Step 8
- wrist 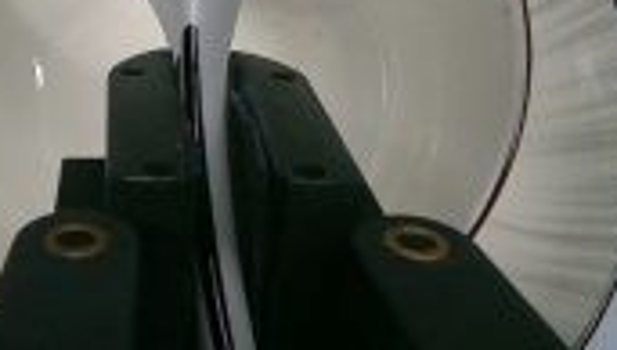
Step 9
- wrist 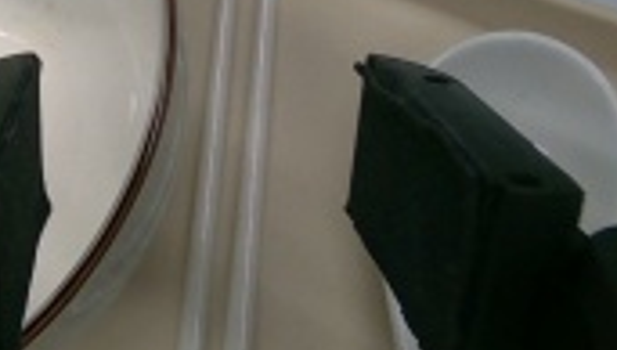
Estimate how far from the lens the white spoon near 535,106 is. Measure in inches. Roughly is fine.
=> That's 6 inches.
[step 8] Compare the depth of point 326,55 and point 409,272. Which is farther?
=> I'd go with point 326,55.
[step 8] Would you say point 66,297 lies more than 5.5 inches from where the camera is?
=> Nope
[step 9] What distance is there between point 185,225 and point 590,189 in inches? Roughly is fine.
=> Estimated: 3 inches.
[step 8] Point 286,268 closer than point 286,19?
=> Yep
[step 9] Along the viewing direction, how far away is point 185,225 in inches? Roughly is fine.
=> Roughly 7 inches.
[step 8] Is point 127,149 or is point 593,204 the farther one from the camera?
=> Point 593,204, by depth.
